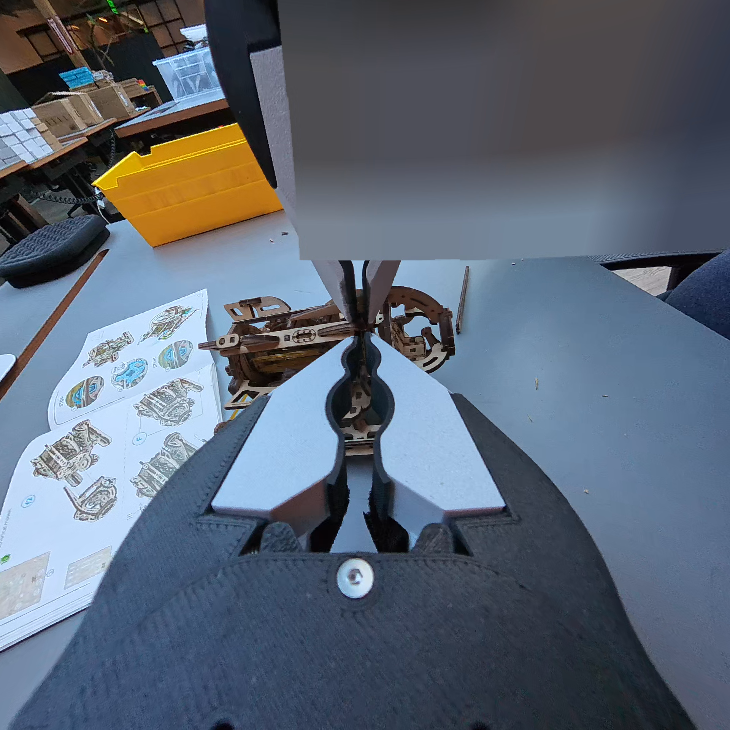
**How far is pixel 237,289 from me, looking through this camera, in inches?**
I'd estimate 14.4 in.

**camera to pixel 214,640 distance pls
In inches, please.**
1.7 in or so.

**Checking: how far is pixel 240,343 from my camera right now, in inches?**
I'd estimate 6.5 in.

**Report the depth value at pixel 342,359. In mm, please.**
It's about 113 mm away.

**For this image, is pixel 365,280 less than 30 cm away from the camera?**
Yes

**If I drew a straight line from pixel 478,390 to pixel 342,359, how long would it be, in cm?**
It's about 13.3 cm.

